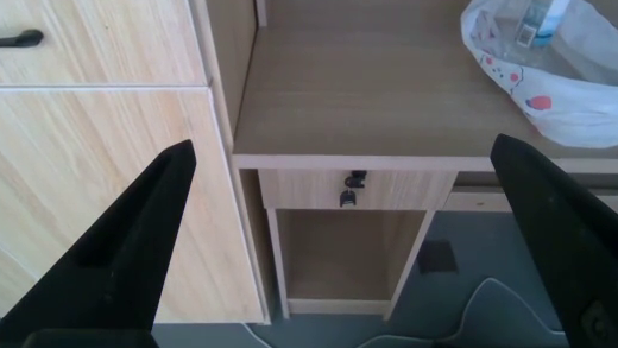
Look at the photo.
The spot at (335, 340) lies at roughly 42 in from the camera.
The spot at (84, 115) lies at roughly 19 in from the camera.
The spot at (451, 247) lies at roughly 47 in from the camera.
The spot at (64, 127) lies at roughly 19 in from the camera.
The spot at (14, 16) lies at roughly 15 in from the camera.
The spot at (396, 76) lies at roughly 25 in from the camera.
